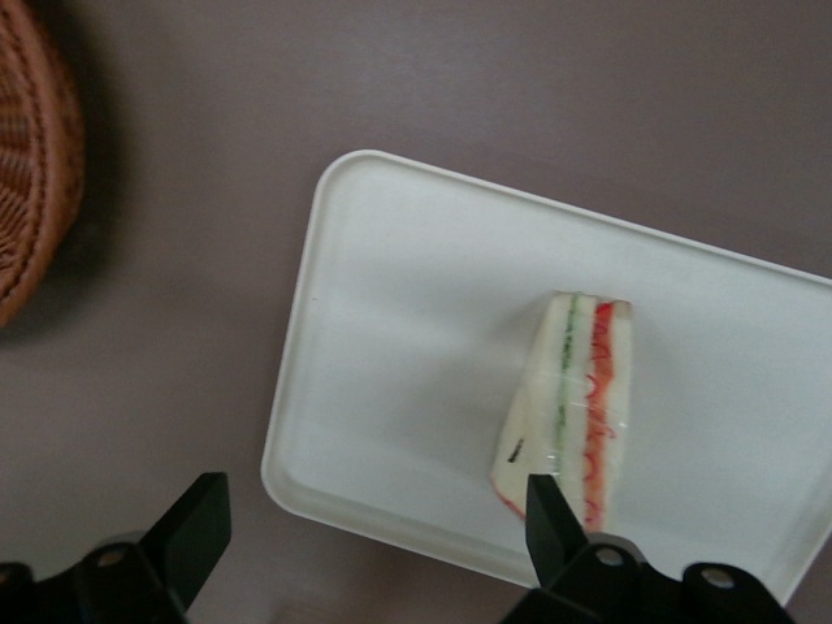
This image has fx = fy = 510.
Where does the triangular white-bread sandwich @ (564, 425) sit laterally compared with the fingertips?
Right: 83 mm

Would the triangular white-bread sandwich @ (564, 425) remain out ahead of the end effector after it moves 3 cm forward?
Yes

